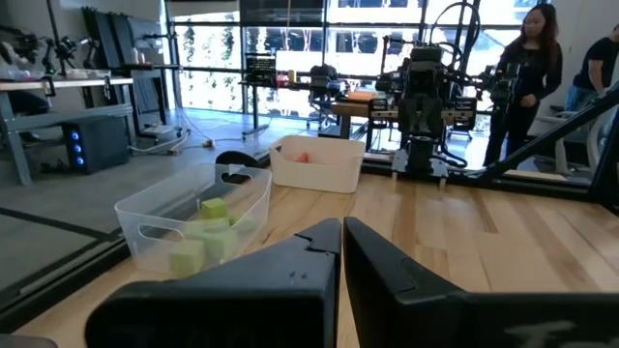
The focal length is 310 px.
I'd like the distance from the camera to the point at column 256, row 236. About 470 mm from the camera.
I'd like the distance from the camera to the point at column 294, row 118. About 4510 mm from the camera.
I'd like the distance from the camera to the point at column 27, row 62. About 2607 mm from the camera.
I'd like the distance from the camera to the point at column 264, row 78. About 4169 mm from the camera.
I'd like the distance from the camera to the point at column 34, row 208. About 2371 mm from the camera.
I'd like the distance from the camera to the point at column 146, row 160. About 3520 mm from the camera.
